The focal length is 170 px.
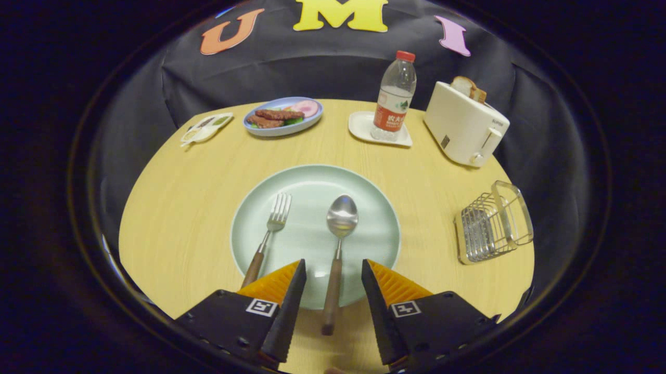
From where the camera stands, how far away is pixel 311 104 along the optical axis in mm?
414

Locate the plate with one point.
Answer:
(374,208)

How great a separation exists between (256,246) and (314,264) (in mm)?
77

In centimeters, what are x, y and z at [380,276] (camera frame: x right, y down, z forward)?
(3.2, 7.5, 10.9)

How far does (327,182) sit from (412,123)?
358 millimetres

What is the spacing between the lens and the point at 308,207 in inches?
8.85

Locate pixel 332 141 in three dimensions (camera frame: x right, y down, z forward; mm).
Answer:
(-12, -117, 337)

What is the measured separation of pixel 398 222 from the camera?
0.191m

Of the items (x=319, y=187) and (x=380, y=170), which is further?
(x=380, y=170)

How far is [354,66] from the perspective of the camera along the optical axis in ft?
1.508

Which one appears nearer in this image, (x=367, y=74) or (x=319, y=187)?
(x=319, y=187)

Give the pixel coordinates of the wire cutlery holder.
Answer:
(491, 223)

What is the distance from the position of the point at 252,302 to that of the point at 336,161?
27.4 cm

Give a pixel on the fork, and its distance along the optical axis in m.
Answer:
(271,228), 0.198 m

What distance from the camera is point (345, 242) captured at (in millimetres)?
196

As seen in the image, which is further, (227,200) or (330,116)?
(330,116)

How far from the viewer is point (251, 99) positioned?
559 mm

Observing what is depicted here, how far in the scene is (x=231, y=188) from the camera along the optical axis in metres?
0.249

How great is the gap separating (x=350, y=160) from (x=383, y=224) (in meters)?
0.151

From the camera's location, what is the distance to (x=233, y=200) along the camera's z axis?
23.4 centimetres
